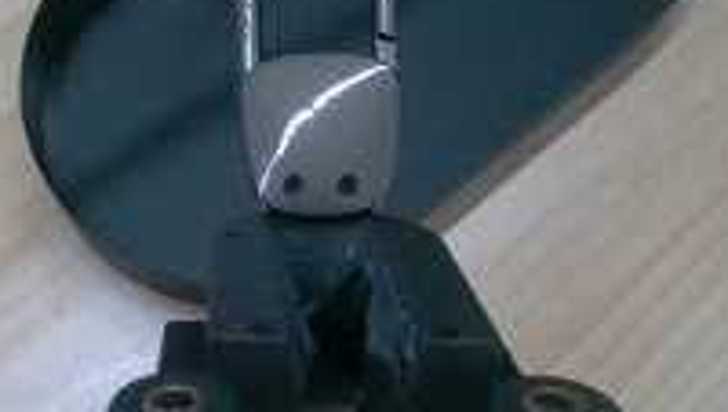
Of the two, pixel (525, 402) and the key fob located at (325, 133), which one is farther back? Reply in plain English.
Of pixel (525, 402) and the key fob located at (325, 133), the more distant from the viewpoint is the key fob located at (325, 133).
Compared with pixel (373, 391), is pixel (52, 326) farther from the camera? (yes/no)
yes
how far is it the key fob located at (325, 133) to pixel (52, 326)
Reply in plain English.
The vector from the key fob located at (325, 133) to pixel (52, 326) has a length of 7.3 inches.
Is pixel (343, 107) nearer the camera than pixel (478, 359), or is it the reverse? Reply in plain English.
Of the two, pixel (343, 107) and pixel (478, 359), the one nearest the camera is pixel (478, 359).
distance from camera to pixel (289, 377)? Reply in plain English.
In this image, the depth of pixel (289, 377) is roughly 3.3 inches.
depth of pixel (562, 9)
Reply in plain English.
From the look of it, pixel (562, 9) is 13.4 inches from the camera.
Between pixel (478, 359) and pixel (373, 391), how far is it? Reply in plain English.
The 3D distance between pixel (373, 391) and pixel (478, 359) comes to 0.7 inches.
